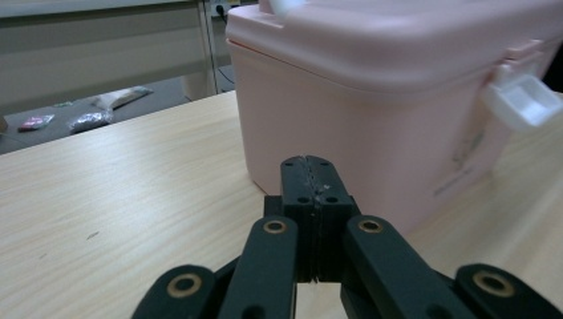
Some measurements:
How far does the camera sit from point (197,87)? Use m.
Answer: 1.846 meters
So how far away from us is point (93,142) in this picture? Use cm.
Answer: 34.5 centimeters
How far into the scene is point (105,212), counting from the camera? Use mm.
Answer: 246 millimeters
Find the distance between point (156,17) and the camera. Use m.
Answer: 1.317 meters
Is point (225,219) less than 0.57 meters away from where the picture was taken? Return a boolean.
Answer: true
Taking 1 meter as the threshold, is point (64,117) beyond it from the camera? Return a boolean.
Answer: true
